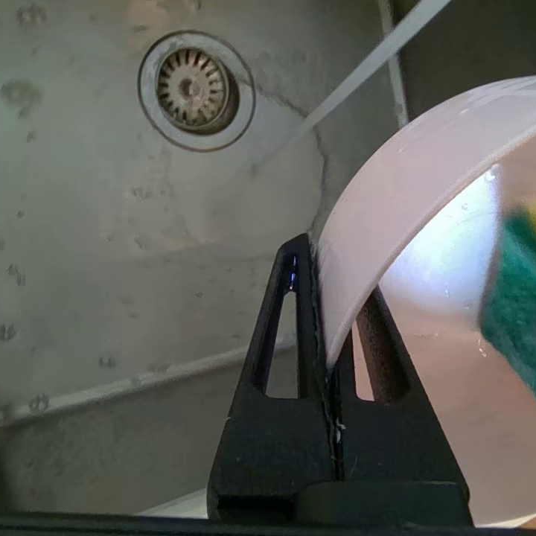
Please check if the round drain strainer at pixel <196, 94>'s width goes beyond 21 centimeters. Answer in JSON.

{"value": false}

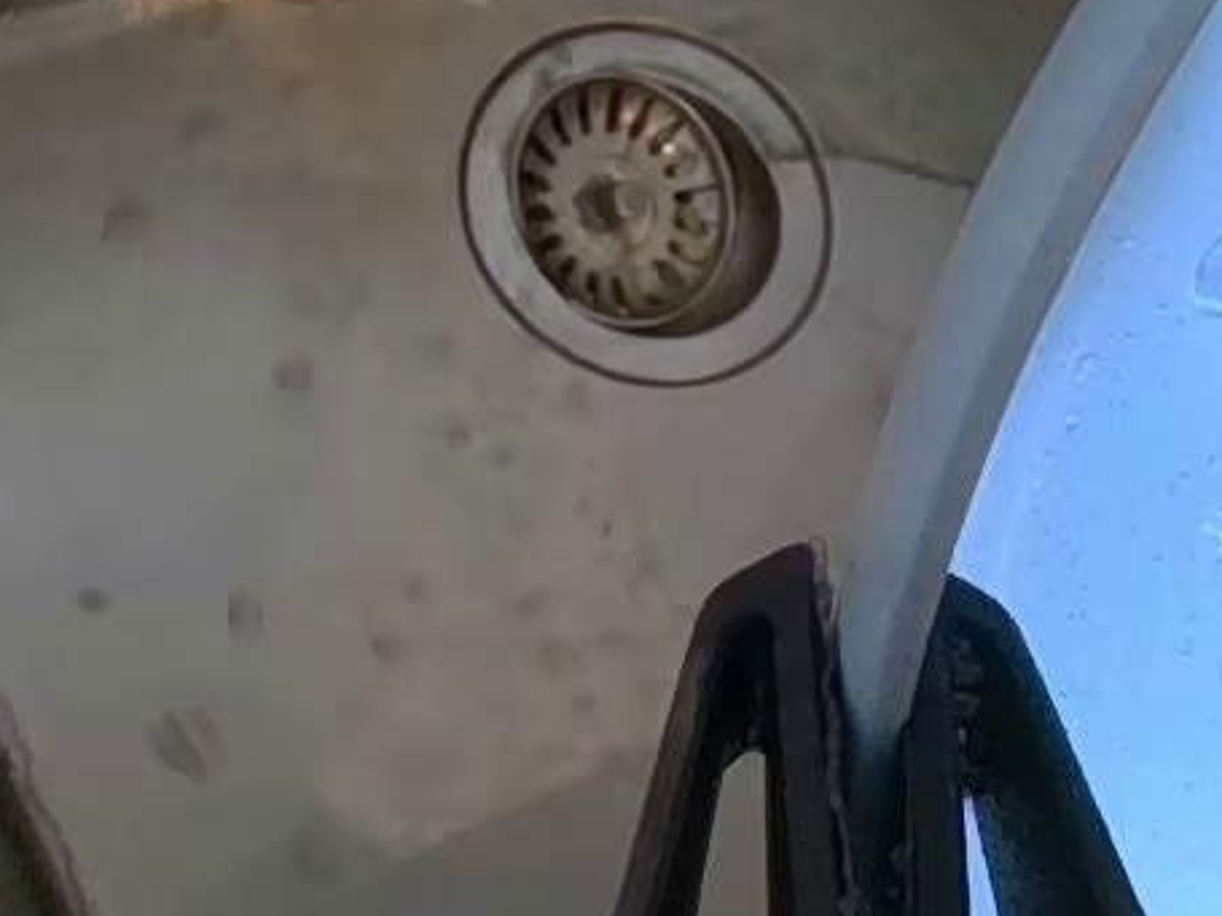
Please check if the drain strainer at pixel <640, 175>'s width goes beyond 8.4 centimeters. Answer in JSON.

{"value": true}

